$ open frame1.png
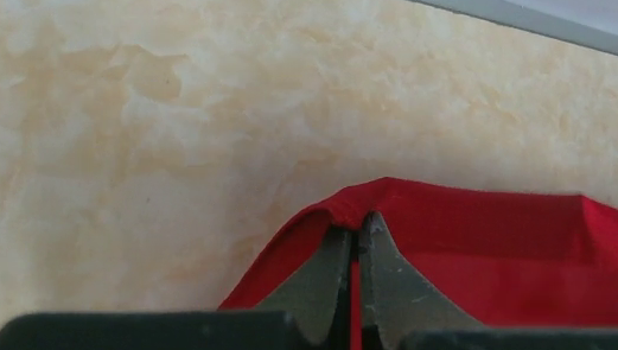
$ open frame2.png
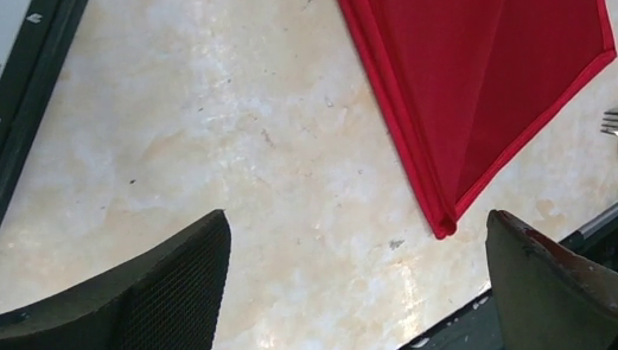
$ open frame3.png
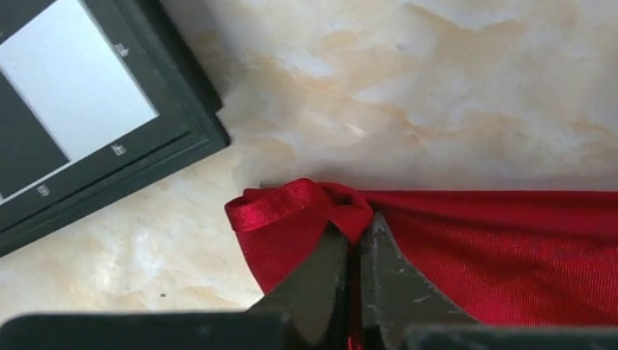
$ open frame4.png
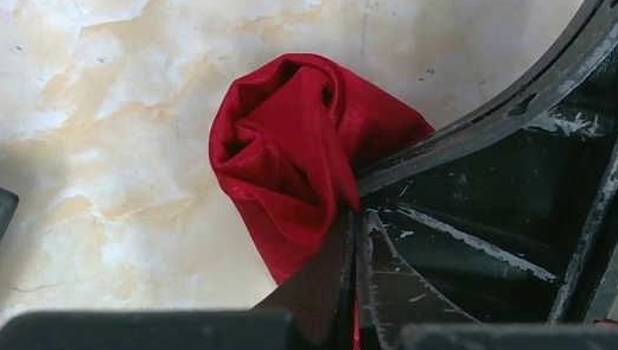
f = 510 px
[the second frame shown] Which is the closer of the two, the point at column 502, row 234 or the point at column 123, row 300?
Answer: the point at column 123, row 300
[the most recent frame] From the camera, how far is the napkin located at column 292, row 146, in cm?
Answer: 14.7 cm
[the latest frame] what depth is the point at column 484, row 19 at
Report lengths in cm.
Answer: 19.2 cm
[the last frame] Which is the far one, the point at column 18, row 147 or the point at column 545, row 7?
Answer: the point at column 545, row 7
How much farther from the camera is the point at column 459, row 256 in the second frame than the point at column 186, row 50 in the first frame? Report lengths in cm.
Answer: 7.1 cm
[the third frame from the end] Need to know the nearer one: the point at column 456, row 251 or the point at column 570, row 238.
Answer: the point at column 456, row 251
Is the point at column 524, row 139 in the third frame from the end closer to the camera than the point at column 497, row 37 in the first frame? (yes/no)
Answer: yes
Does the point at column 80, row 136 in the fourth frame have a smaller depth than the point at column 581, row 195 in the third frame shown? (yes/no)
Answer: no
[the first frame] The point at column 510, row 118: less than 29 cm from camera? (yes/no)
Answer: no
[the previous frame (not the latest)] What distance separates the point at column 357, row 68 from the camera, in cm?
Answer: 13.3 cm
